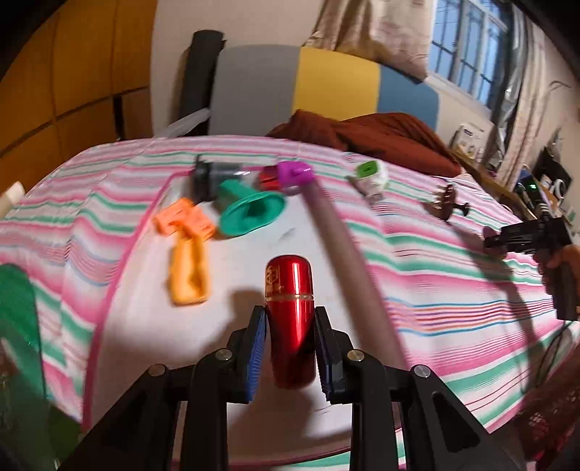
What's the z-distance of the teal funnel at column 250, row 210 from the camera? The teal funnel at column 250, row 210 sits about 0.207 m away.
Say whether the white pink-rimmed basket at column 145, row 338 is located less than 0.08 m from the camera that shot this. No
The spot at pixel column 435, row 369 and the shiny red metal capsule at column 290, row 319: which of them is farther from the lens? The spot at pixel column 435, row 369, I'd say.
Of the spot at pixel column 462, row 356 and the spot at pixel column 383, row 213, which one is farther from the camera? The spot at pixel column 383, row 213 is the more distant one.
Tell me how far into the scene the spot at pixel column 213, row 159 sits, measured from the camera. About 0.348 m from the camera.
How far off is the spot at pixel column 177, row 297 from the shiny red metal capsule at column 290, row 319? About 0.086 m.
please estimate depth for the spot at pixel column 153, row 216 Maybe 0.196 m.
